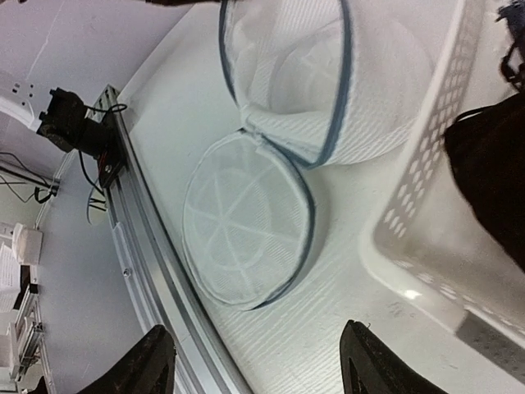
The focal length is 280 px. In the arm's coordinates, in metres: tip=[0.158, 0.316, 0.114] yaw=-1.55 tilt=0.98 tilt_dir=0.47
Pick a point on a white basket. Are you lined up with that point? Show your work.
White basket: at (425, 246)
Where the gripper would land if it went straight down: (348, 318)
Error right in the picture ≈ 0.063 m
Error up in the picture ≈ 0.045 m
Picture right, in the arm's axes = (cos(yaw), sin(yaw)) = (cos(-1.55), sin(-1.55)) = (0.021, -1.000)
Picture up, in the arm's axes = (-sin(yaw), cos(yaw)) = (1.000, 0.021)
Move = error right * picture right + error up * picture up = 0.063 * (0.021, -1.000) + 0.045 * (1.000, 0.021) = (0.046, -0.062) m
New position = tip + move = (0.158, 0.316) + (0.046, -0.062) = (0.204, 0.254) m
Distance to move = sqrt(0.046^2 + (-0.062)^2) = 0.077 m
Lined up (within 0.02 m)? 0.077 >= 0.02, so no
